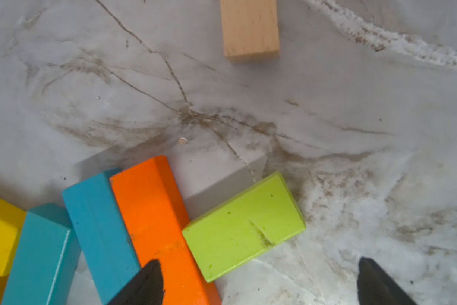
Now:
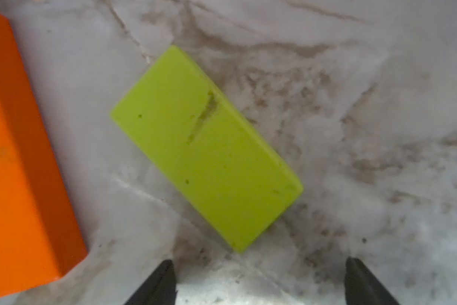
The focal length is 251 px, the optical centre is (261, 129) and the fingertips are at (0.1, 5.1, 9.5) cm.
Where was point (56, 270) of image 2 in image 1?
out of view
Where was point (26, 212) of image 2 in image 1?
[193, 280]
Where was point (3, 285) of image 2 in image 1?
out of view
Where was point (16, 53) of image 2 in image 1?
[173, 178]
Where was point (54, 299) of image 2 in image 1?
out of view
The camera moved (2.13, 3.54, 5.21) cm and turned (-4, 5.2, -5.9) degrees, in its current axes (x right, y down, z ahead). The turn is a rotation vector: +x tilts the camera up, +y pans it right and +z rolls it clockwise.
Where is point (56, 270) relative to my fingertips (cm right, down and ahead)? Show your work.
Match in image 1: out of view, so can't triangulate
Estimated depth: about 8.4 cm
Right of the camera: about -6.9 cm
Down from the camera: about 4.4 cm
Offset = (right, down, depth) - fingertips = (-6.9, 4.4, 8.4) - (0.1, 5.1, 9.5) = (-7.0, -0.7, -1.1) cm
Is that point where the fingertips would close? no
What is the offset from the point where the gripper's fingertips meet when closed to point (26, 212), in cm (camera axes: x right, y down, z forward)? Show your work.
Match in image 1: (193, 280)
Lens distortion: small
Corrected for the turn = (193, 280) rotated by (4, -5.2, 5.9) degrees = (157, 253)
Disparity in x = 157 - 26 = 131 px
Pixels from centre = 157 - 261 = -104 px
Depth = (focal length * move right - pixels from centre * move ahead) / disparity = (251 * 2.13 - (-104) * 5.21) / 131 = (534.63 - (-541.84)) / 131 = 1076.47 / 131 = 8.2 cm
Right of the camera: about -7.7 cm
Down from the camera: about 2.5 cm
Offset = (right, down, depth) - fingertips = (-7.7, 2.5, 8.2) - (0.1, 5.1, 9.5) = (-7.8, -2.6, -1.3) cm
Is that point where the fingertips would close? no
